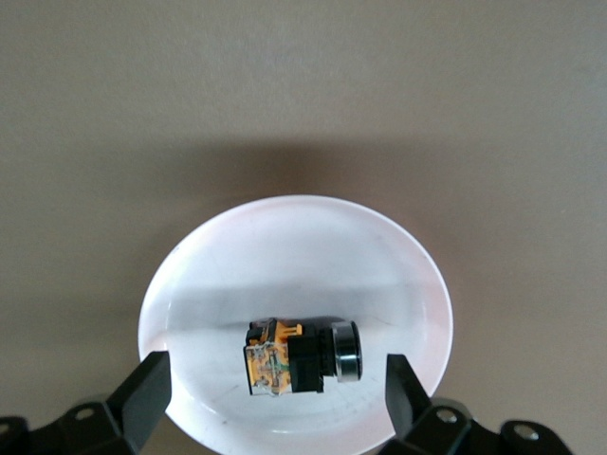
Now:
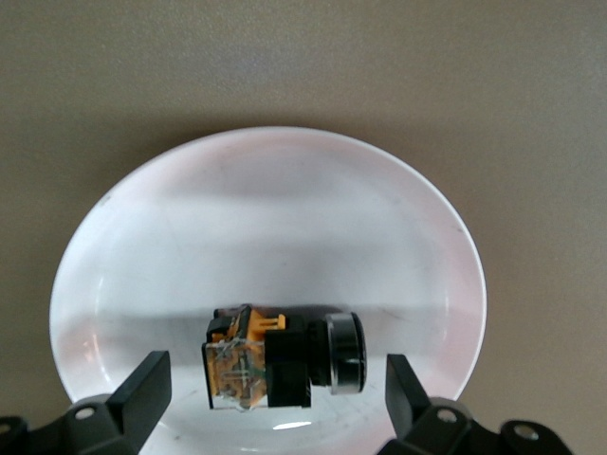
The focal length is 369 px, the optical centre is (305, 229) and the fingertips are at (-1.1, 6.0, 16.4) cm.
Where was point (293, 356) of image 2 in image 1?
[308, 354]
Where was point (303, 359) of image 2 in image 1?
[316, 356]
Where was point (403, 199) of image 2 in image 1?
[384, 236]
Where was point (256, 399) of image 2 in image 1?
[283, 387]
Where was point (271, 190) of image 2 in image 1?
[287, 234]
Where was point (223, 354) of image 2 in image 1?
[258, 353]
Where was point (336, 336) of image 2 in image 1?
[339, 339]
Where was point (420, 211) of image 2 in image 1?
[397, 245]
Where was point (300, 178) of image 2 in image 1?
[307, 225]
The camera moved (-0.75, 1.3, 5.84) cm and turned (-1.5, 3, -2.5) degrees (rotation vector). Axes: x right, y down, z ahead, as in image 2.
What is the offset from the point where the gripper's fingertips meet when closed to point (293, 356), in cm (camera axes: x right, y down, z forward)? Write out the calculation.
In image 1: (308, 354)
Lens distortion: small
With the camera's turn undone = (308, 354) rotated by (1.5, -3, 2.5) degrees = (284, 343)
Shift in y = 343 - 356 = -13 px
Pixels from centre = 343 - 229 = 114 px
Depth = (focal length · move down - pixels from centre · move ahead) / shift = (369 · 1.3 - 114 · 5.84) / (-13) = (479.7 - 665.76) / (-13) = -186.06 / (-13) = 14.3 cm
Right of the camera = (x - centre x) · depth / focal length = (293 - 305) · 14.3 / 369 = -0.5 cm
Down from the camera = (y - centre y) · depth / focal length = (356 - 229) · 14.3 / 369 = 4.9 cm
From the fingertips = (right, down, depth) - fingertips = (-0.5, 4.9, 14.3) - (-1.1, 6.0, 16.4) = (0.6, -1.1, -2.1) cm
Between the fingers? maybe
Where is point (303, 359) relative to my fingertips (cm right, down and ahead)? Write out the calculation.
In image 1: (316, 356)
Lens distortion: small
With the camera's turn undone = (316, 356) rotated by (1.5, -3, 2.5) degrees = (291, 345)
Shift in y = 345 - 359 = -14 px
Pixels from centre = 345 - 229 = 116 px
Depth = (focal length · move down - pixels from centre · move ahead) / shift = (369 · 1.3 - 116 · 5.84) / (-14) = (479.7 - 677.44) / (-14) = -197.74 / (-14) = 14.1 cm
Right of the camera = (x - centre x) · depth / focal length = (303 - 305) · 14.1 / 369 = -0.1 cm
Down from the camera = (y - centre y) · depth / focal length = (359 - 229) · 14.1 / 369 = 5.0 cm
From the fingertips = (right, down, depth) - fingertips = (-0.1, 5.0, 14.1) - (-1.1, 6.0, 16.4) = (1.0, -1.0, -2.3) cm
Between the fingers? maybe
